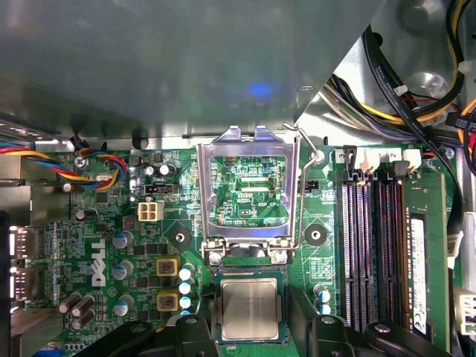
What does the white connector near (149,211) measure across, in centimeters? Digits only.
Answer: 1.3
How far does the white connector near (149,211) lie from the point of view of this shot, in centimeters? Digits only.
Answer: 15.2
